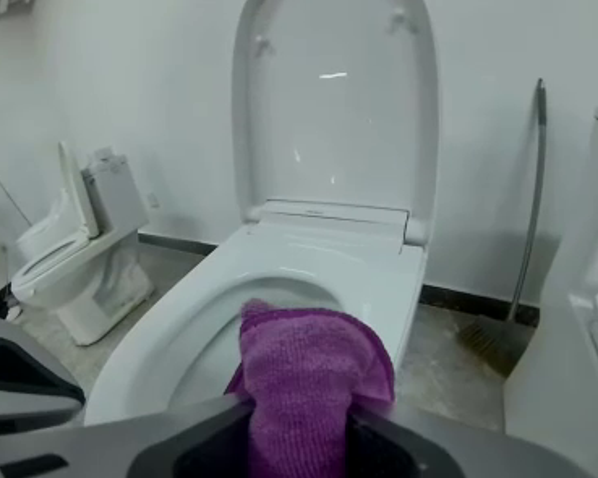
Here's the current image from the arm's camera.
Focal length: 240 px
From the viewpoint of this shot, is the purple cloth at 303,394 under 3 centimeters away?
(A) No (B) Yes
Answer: (A)
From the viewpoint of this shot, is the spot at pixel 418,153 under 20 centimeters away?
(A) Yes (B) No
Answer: (B)
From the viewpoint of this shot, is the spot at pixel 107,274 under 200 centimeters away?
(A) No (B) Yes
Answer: (B)
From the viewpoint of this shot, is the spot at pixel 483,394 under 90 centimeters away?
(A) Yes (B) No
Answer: (A)
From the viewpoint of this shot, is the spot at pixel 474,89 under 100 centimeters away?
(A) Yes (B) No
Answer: (A)
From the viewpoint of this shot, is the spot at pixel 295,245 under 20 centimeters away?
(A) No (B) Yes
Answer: (A)
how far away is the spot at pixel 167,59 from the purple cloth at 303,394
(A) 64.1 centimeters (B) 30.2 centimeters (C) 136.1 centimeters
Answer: (C)
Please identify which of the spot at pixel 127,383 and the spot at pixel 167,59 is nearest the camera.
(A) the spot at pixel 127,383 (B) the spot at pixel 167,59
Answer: (A)
